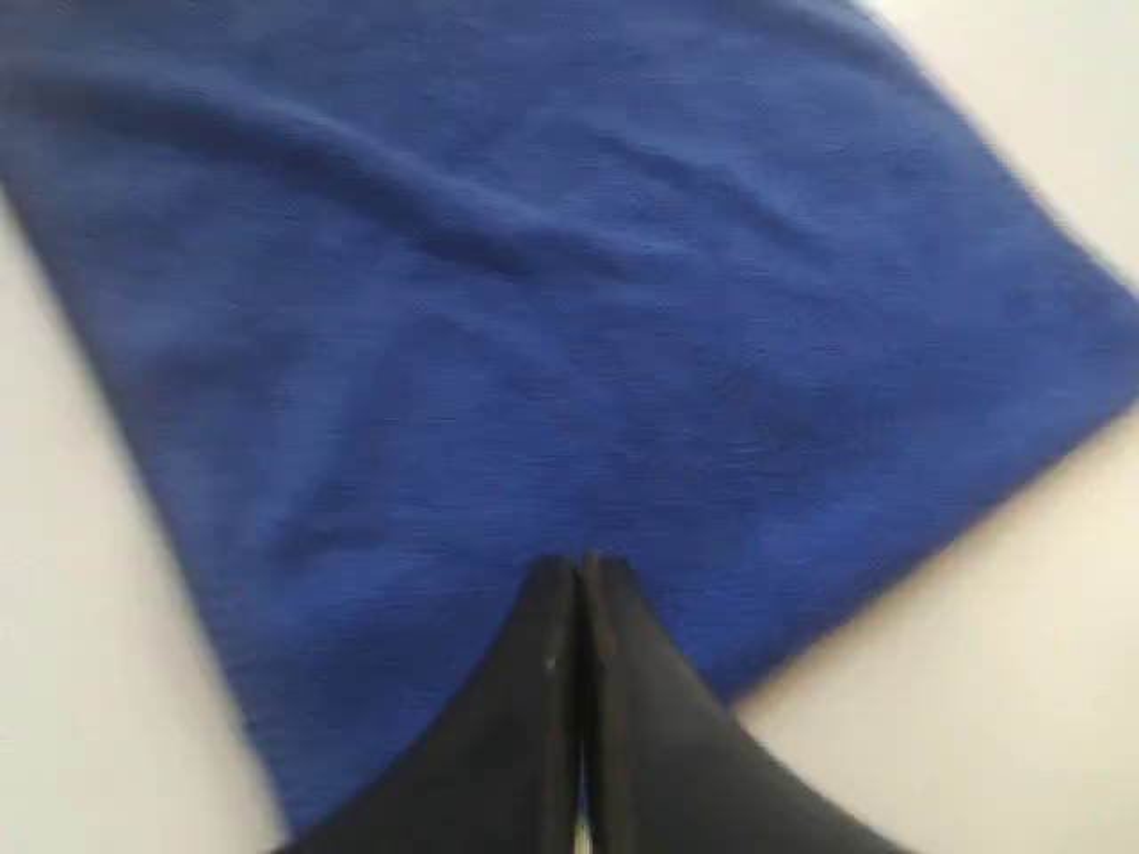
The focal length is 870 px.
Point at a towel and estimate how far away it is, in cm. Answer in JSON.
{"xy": [536, 267], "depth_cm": 25.7}
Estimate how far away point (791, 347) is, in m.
0.264
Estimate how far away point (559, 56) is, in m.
0.293
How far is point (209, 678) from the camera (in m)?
0.211
